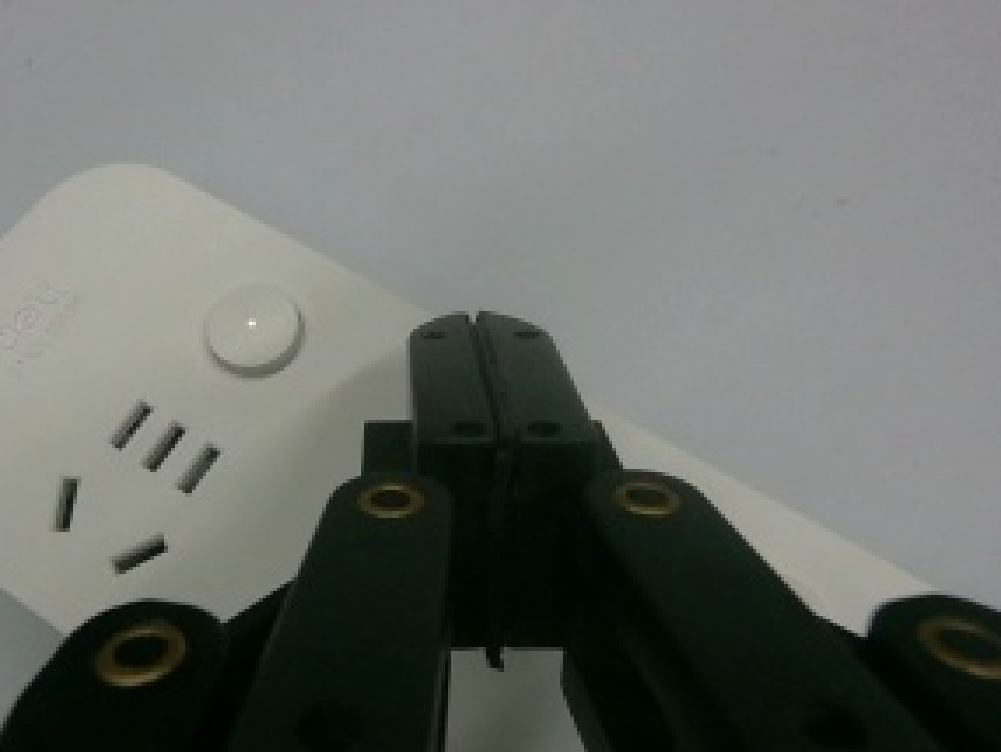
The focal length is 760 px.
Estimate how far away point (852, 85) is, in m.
0.171
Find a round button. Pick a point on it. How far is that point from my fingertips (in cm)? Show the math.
Where the fingertips would meet: at (491, 433), depth ≈ 11.2 cm
Round button: at (257, 327), depth ≈ 11.7 cm
Ahead = object depth − fingertip depth = 11.7 − 11.2 = 0.5 cm
Right of the fingertips ≈ -3.6 cm
Down from the fingertips ≈ -1.6 cm
Straight-line distance = √(ahead² + right² + down²) = √(0.5² + (-3.6)² + (-1.6)²) = 4.0 cm
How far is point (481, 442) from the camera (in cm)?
8.2
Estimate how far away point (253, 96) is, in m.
0.175
